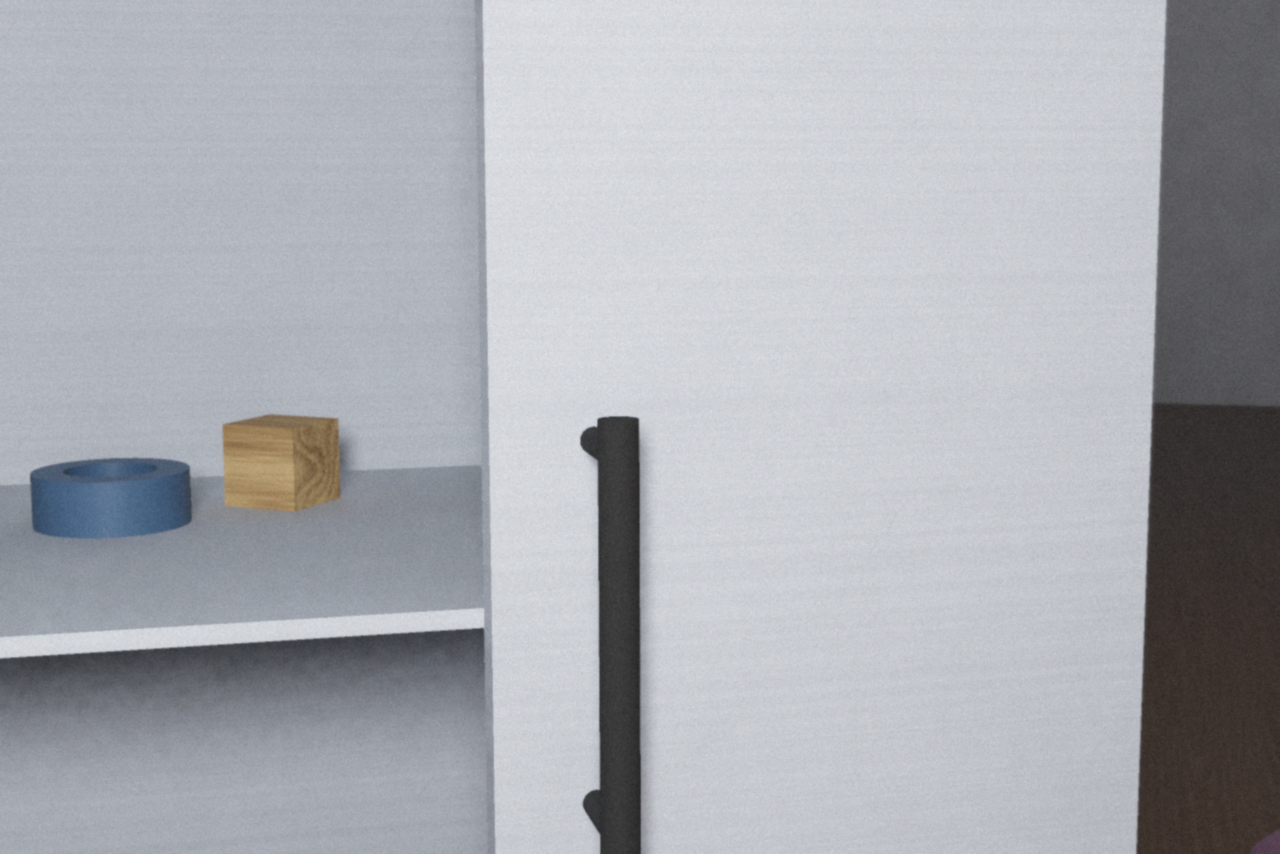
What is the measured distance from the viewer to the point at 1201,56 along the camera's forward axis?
3235 mm

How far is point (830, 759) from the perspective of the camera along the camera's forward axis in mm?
545

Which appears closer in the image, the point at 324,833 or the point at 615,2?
the point at 615,2

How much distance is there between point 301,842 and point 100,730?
0.096 meters

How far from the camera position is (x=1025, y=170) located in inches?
21.05

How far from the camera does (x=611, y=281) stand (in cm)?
51.0

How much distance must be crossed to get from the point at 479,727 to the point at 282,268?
0.211m

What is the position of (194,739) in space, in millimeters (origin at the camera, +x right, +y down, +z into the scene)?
(-183, 128, 767)

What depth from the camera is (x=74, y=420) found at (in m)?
0.739

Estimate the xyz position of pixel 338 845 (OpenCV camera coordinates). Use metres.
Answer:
(-0.127, 0.176, 0.788)

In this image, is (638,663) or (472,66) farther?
(472,66)

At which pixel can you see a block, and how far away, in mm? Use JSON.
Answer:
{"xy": [281, 462], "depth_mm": 676}

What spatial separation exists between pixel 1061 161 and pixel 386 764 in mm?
404

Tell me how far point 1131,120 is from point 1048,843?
217 millimetres

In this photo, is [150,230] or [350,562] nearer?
[350,562]

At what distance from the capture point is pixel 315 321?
2.480 ft

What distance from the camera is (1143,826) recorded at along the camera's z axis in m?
1.213

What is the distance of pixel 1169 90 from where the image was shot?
128.18 inches
